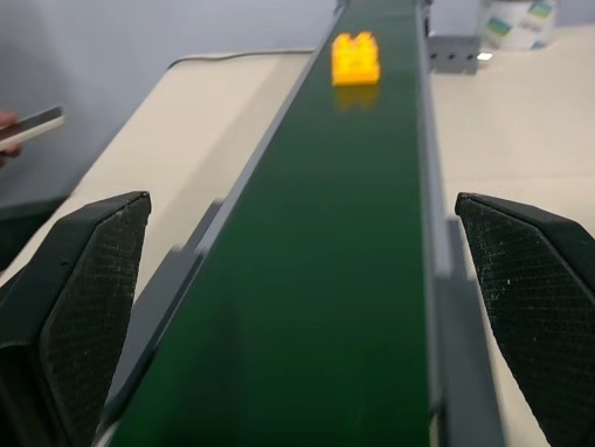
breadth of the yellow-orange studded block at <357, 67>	1.3 inches.
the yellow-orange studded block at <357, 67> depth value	13.0 inches.
